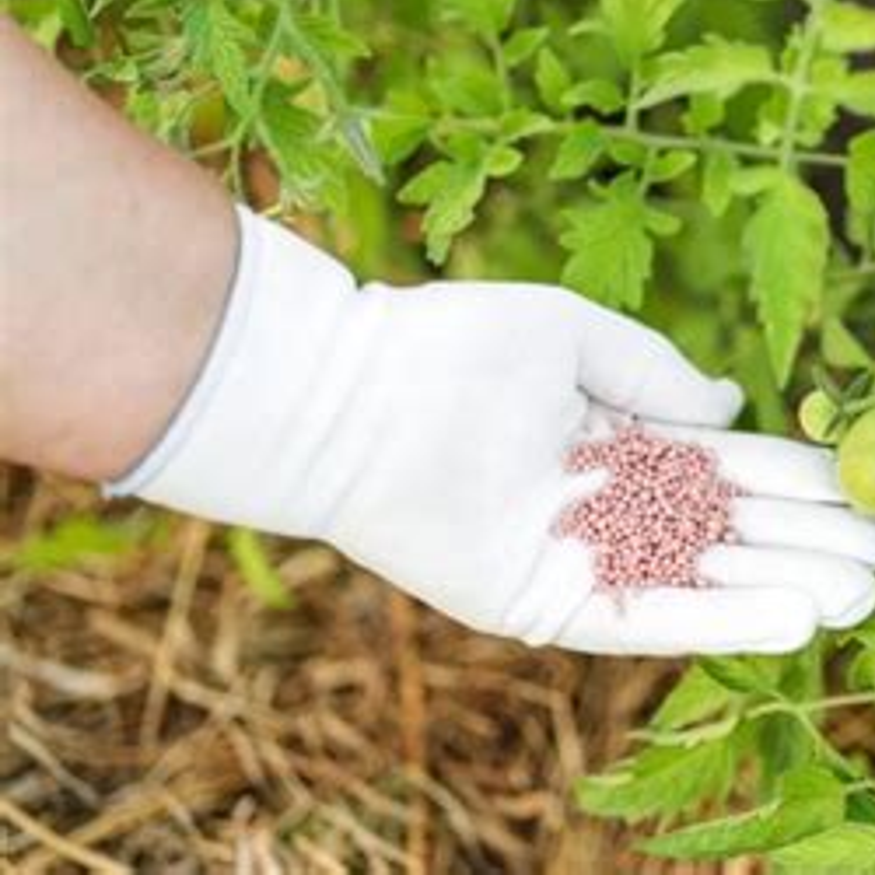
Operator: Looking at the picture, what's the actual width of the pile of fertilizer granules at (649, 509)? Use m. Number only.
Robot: 0.05
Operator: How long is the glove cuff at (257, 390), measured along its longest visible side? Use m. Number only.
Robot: 0.10
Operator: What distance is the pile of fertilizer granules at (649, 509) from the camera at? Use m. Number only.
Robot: 1.21
